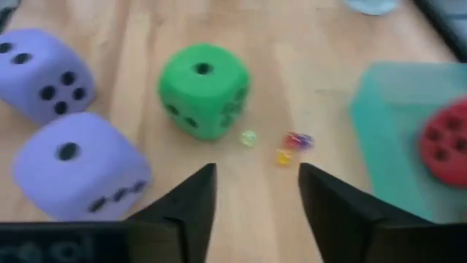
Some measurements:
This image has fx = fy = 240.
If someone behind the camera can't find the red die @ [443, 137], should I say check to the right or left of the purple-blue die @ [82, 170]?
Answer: right
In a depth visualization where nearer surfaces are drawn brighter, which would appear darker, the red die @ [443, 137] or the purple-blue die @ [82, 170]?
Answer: the red die
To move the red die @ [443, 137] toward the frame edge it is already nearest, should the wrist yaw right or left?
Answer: left
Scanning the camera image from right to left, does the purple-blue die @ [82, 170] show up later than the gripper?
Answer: yes
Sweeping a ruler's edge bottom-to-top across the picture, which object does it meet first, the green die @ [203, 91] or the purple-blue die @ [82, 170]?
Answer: the purple-blue die
